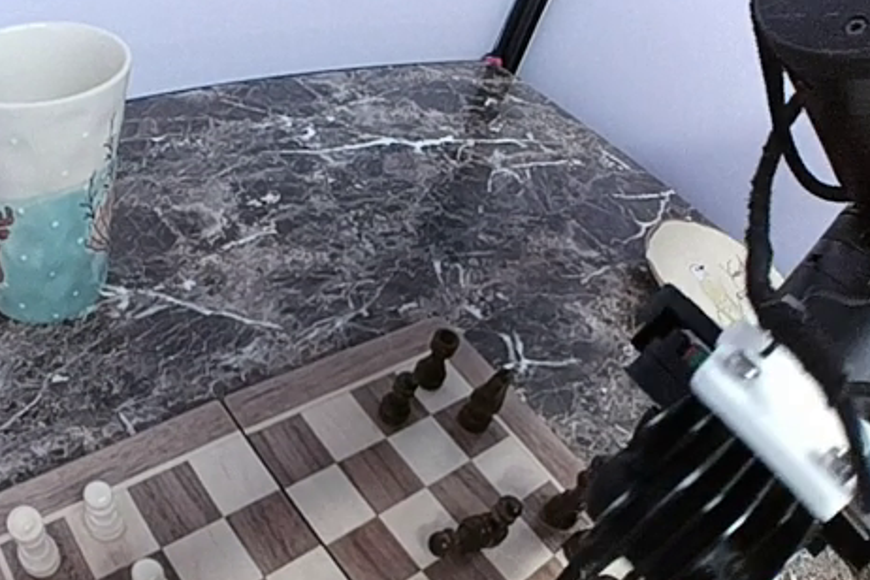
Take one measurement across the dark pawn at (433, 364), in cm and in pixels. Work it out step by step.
Real size: about 3.2 cm
Endpoints: (423, 386), (451, 330)
Apparent size = sqrt((451 - 423)^2 + (386 - 330)^2) = 63 px
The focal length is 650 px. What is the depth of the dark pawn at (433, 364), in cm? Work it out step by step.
Distance from the camera = focal length * real size / apparent size = 650 * 3.2 / 63 = 33.0 cm
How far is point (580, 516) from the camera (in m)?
0.306
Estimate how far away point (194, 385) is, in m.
0.318
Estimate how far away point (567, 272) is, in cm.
49.5
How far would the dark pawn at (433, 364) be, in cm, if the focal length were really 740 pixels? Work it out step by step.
Distance from the camera = focal length * real size / apparent size = 740 * 3.2 / 63 = 37.6 cm
